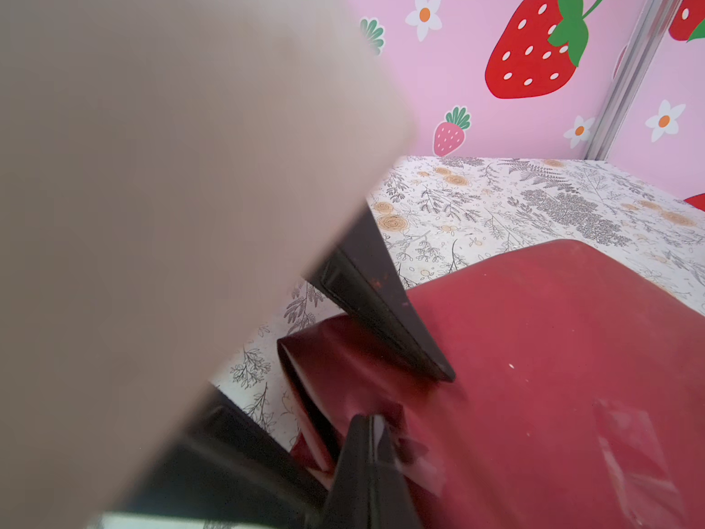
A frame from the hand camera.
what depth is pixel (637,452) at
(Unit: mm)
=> 94 mm.
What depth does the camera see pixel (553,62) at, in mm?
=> 551 mm.
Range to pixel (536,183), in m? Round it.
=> 0.49 m.
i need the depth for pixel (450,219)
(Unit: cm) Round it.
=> 38 cm.
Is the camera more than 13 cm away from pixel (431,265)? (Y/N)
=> Y.
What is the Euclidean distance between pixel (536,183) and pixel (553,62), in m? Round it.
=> 0.25 m.
